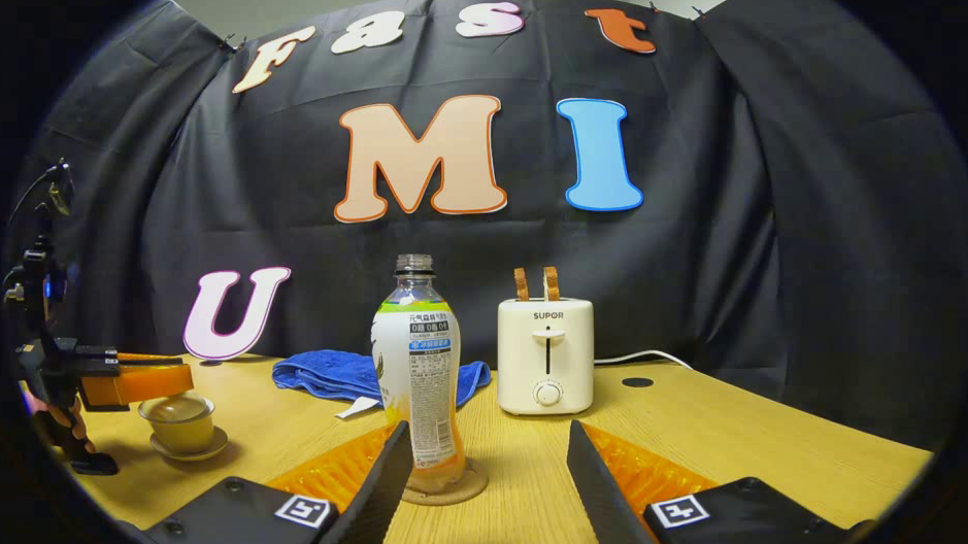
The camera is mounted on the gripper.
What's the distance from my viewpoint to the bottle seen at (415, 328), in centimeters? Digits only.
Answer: 21.2
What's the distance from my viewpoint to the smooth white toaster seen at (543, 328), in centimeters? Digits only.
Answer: 40.9
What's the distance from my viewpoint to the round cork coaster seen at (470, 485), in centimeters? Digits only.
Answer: 24.1
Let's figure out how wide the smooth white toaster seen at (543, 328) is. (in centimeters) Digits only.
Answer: 12.5
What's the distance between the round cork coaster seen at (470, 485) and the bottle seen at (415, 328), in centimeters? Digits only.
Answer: 17.1
